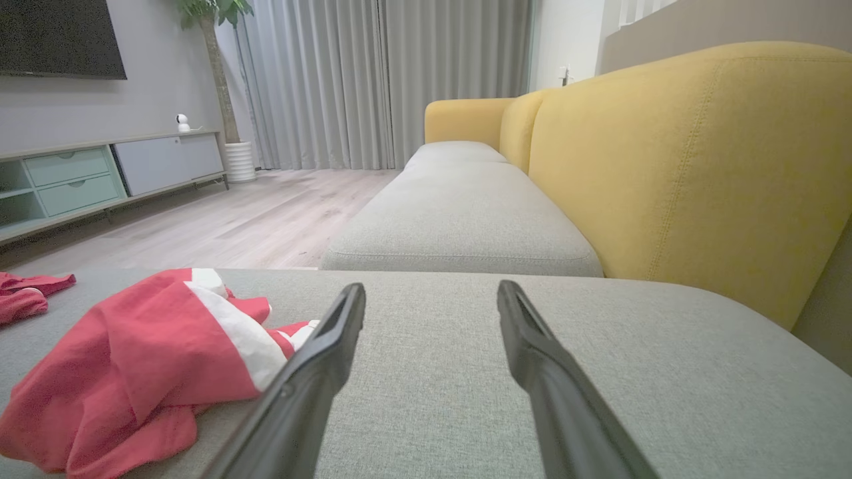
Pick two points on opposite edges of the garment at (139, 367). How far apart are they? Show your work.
Actual size ≈ 11.1 cm
Edges: (92, 306), (195, 440)
Apparent size = √((195 − 92)² + (440 − 306)²) = 169 px
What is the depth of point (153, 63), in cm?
241.6
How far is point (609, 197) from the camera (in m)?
0.667
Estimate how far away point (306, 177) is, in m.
3.299
